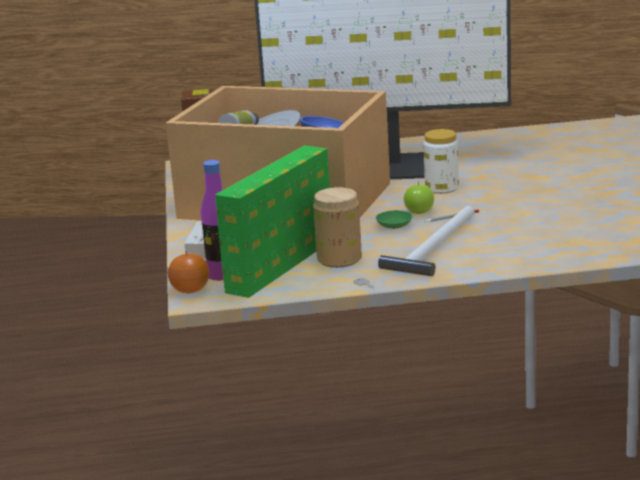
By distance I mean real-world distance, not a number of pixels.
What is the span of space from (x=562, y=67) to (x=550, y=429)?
6.282 ft

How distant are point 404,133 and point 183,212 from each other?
2.618 metres

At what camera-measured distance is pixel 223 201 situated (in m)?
2.331

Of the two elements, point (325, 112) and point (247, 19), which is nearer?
point (325, 112)

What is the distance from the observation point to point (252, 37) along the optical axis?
5223mm

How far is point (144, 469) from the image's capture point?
11.901 feet

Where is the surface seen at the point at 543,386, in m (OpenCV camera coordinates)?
(0.690, 0.452, 3.929)

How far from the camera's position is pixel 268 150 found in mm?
2662

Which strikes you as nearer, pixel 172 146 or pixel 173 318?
pixel 173 318

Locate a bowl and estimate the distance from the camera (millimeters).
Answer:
(394, 218), 2703 millimeters

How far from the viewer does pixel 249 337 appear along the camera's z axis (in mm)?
4381

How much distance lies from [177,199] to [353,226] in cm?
49.7

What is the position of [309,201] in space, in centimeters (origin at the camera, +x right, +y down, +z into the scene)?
(-2.1, -7.6, 252.1)

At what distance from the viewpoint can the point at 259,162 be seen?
8.794 ft

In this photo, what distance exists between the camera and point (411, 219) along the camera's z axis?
104.84 inches

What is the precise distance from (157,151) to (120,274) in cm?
71.2

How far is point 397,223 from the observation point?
103.85 inches

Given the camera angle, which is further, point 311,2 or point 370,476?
point 370,476

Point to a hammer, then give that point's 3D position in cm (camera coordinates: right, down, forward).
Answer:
(426, 248), at (20.9, 1.7, 249.6)
